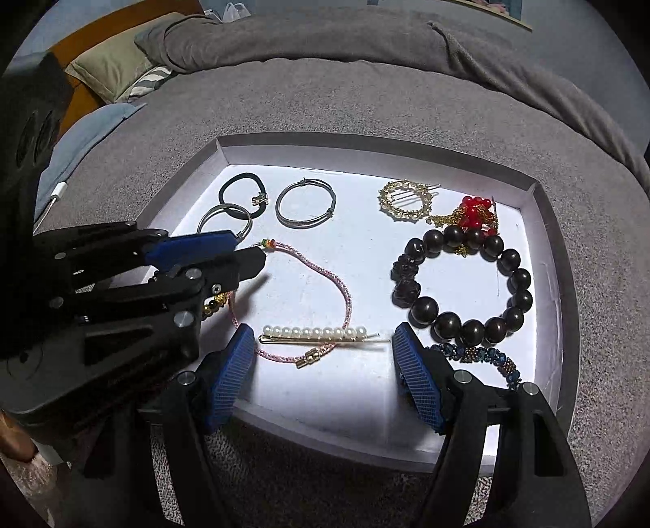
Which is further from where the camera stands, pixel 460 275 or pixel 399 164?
pixel 399 164

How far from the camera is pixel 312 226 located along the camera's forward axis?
6.81 inches

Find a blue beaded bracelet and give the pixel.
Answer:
(484, 358)

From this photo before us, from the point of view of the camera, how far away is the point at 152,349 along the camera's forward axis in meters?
0.06

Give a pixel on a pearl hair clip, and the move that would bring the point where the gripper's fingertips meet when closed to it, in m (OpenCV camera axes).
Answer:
(317,334), offset (-0.003, -0.002, -0.005)

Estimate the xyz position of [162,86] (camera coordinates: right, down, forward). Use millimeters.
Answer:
(-570, -641, 578)

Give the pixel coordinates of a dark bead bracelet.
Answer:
(463, 280)

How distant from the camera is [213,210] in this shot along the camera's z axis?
0.19m

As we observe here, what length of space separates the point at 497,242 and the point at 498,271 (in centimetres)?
1.9

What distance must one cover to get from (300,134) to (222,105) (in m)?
0.27

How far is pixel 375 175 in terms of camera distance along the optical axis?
19.1 centimetres

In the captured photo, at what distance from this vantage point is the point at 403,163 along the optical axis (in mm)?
175

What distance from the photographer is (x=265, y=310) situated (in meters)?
0.14

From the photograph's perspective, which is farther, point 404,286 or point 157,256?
point 404,286

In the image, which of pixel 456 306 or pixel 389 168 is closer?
pixel 456 306

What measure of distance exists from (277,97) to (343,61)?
0.26 m

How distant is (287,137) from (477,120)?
0.27 meters

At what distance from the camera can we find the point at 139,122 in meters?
0.40

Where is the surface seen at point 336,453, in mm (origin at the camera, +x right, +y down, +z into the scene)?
(5, 67, 71)

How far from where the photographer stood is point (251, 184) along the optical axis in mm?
208
